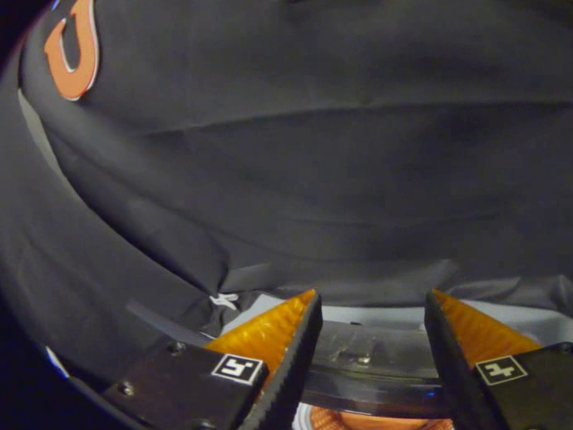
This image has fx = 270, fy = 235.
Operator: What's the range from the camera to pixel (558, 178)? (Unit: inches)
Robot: 10 in.
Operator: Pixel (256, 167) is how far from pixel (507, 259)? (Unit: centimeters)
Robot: 50 cm.
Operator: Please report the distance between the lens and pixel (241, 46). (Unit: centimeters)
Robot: 26 cm.
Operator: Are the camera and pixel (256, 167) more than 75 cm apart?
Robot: No.
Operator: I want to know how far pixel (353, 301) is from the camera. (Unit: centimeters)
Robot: 56 cm.
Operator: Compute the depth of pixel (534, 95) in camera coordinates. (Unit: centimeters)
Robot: 19 cm.
